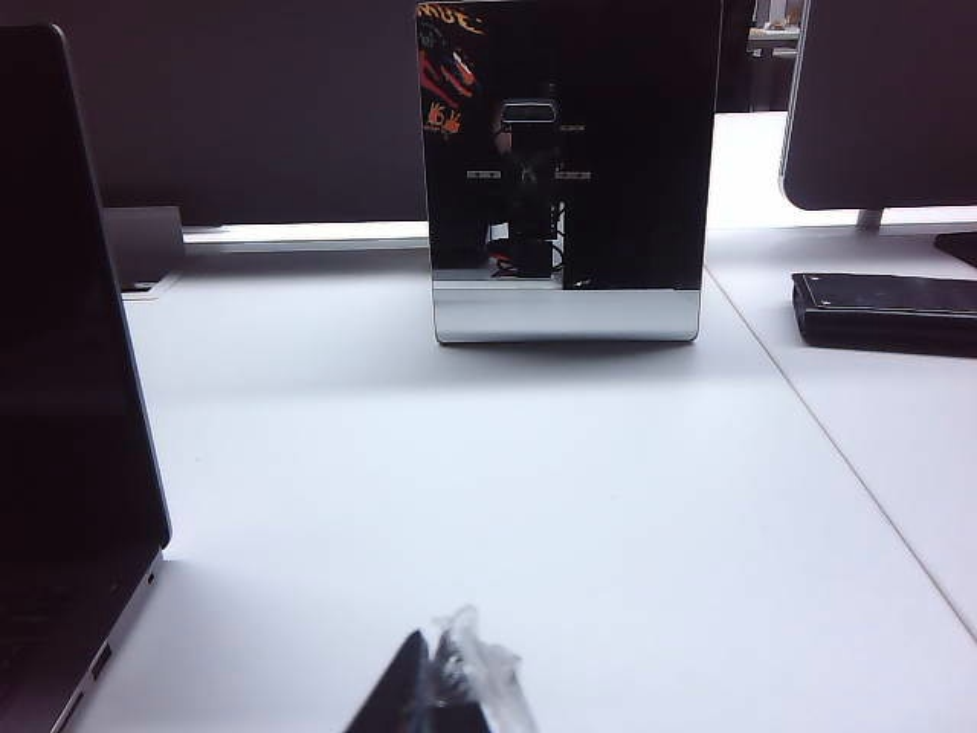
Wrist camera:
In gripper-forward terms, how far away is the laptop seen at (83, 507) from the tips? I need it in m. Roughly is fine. 0.16 m along the approach axis.
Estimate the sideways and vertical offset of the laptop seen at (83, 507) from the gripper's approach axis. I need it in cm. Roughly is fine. The gripper should go 17 cm to the left and 13 cm down.
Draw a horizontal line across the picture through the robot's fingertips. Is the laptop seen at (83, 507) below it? No.
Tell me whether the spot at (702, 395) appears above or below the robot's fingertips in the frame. In the frame, the spot at (702, 395) is above the robot's fingertips.
